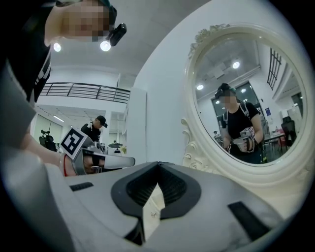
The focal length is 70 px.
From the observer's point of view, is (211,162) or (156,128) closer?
(211,162)

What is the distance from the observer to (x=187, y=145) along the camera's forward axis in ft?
1.075

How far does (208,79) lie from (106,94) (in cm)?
398.8

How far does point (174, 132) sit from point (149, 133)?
1.470ft

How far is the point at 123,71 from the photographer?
3.781m

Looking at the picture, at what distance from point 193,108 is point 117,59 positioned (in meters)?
5.124

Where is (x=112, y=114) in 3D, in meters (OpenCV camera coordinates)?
(-2.033, -0.431, 2.968)

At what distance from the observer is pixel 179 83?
1.614ft

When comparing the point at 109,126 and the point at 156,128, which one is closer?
the point at 156,128

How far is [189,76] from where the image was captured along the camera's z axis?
13.45 inches

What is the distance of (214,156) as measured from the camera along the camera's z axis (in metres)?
0.204

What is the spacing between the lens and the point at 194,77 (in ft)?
1.126

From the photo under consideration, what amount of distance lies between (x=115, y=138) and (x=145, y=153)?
3729mm

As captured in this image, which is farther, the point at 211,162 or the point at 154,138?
the point at 154,138

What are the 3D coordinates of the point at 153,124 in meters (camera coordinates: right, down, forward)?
(-0.050, 0.007, 0.815)

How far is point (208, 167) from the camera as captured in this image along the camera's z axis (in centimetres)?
22.7

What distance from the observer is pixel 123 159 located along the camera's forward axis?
0.535ft

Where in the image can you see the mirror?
(247,103)
